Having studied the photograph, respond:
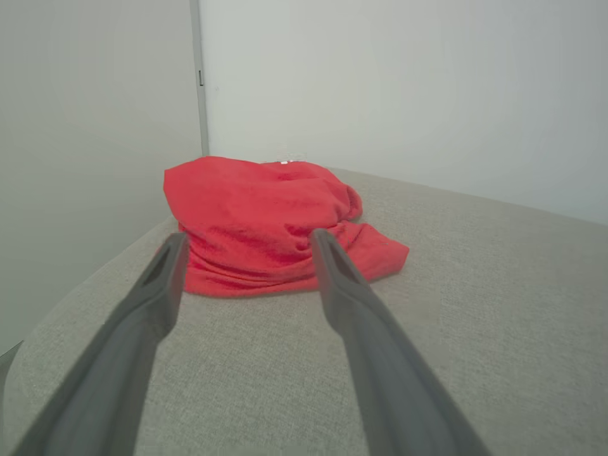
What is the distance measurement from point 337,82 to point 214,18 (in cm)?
32.4

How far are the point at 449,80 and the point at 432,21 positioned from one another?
0.110 m

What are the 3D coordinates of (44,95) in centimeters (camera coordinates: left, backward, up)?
(42.4, -44.1, 21.8)

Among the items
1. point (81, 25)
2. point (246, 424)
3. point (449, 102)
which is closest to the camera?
point (246, 424)

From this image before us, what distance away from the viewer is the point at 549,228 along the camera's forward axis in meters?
0.414

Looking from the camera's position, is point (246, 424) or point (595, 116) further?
point (595, 116)

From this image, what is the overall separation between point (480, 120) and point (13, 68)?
805 millimetres

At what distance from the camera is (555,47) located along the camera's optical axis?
1.761 feet

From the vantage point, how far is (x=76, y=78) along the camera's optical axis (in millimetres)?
482

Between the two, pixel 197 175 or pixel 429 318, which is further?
pixel 197 175

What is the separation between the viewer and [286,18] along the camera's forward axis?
24.82 inches

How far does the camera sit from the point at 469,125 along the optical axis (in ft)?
2.076

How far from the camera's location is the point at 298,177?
1.219 feet

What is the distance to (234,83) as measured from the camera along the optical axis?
733 mm

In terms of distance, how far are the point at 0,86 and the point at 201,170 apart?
14.30 inches

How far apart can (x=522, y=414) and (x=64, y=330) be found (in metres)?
0.339

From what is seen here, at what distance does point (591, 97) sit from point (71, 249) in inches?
38.76

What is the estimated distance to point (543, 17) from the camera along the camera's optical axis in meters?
0.522

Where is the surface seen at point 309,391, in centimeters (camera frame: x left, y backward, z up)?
(-0.3, -21.6, -11.2)

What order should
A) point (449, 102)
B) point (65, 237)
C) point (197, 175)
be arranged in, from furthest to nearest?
point (449, 102), point (65, 237), point (197, 175)

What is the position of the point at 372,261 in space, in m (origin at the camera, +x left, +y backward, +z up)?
(-0.061, -0.296, -0.031)

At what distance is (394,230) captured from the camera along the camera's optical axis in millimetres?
378
